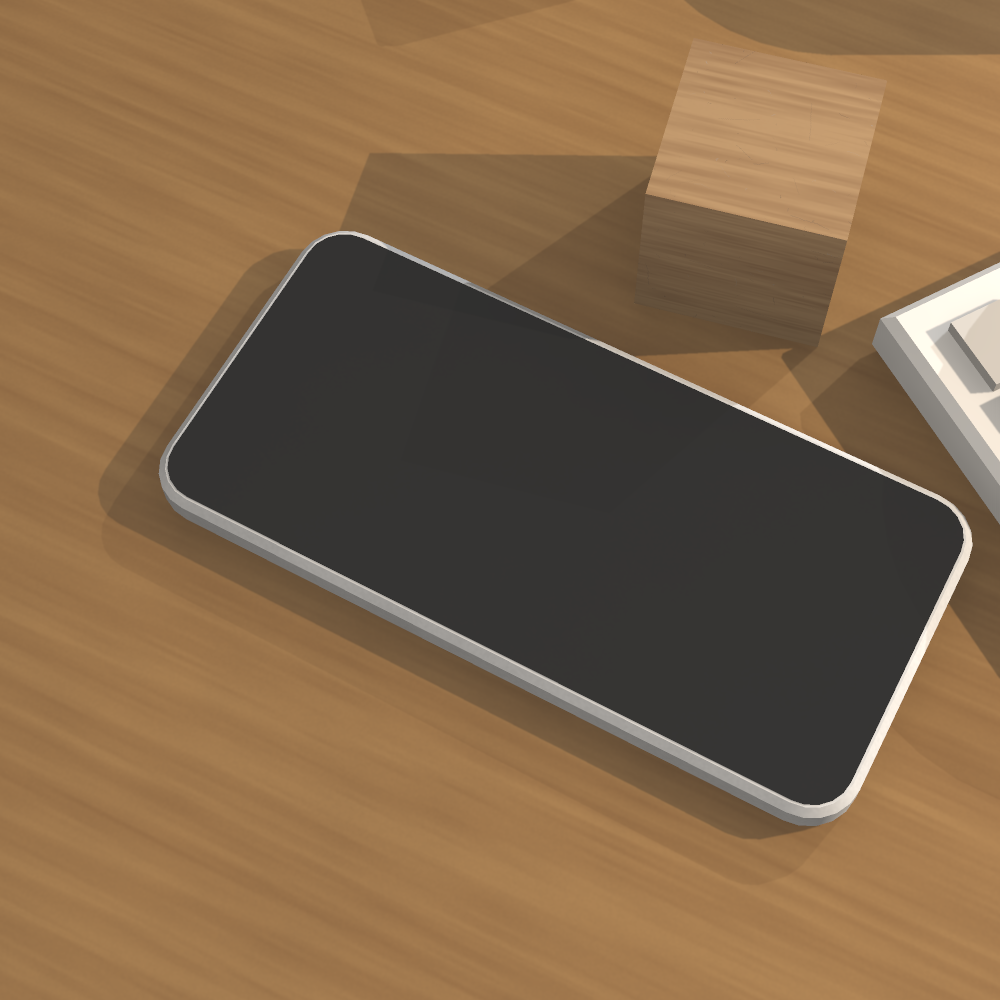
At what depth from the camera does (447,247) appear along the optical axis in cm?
40.3

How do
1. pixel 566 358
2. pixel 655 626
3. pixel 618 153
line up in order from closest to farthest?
1. pixel 655 626
2. pixel 566 358
3. pixel 618 153

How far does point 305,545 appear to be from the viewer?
0.363 metres

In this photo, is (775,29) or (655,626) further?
(775,29)

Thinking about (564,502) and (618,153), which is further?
(618,153)

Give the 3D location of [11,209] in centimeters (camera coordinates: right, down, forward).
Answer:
(-10.6, -6.3, 40.9)

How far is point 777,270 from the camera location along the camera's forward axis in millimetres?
371

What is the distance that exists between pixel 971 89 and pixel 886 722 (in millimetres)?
155

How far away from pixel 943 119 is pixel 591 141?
0.257ft

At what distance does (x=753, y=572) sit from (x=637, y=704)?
0.116 feet

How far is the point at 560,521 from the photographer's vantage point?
36.5cm

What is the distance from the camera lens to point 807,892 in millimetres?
341

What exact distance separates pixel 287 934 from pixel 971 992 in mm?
122

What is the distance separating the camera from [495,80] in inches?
16.65

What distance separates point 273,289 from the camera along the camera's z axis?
39.9 cm

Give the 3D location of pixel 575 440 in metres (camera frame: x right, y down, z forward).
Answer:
(0.015, -0.012, 0.373)

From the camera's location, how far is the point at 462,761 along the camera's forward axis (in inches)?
13.88
